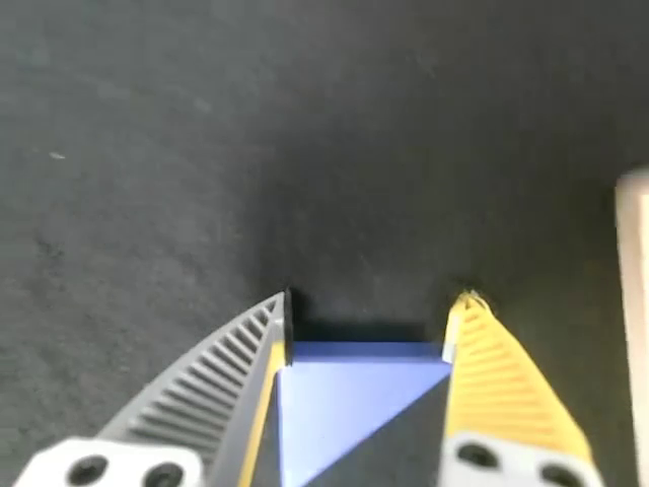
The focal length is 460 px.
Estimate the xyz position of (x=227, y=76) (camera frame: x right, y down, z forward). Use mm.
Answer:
(-18, -33, 95)

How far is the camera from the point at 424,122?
9.7 centimetres

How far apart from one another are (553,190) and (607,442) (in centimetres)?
8.2

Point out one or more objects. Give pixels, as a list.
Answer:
- purple-blue triangle (350,401)

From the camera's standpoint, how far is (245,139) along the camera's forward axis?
0.100 m

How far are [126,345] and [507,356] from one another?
0.304 feet

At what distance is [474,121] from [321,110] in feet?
0.105

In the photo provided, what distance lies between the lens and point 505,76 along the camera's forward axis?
9.3 cm

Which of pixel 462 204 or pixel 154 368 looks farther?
pixel 154 368

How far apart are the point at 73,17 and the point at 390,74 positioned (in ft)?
0.211

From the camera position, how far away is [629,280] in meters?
0.108

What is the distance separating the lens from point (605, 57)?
0.091 metres

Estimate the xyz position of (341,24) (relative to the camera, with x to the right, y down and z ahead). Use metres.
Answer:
(0.005, -0.042, 0.091)

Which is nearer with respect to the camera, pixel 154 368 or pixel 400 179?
pixel 400 179

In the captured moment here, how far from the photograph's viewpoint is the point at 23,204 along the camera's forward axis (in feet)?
0.348

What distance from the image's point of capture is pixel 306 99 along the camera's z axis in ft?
0.316

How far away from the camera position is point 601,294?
110mm
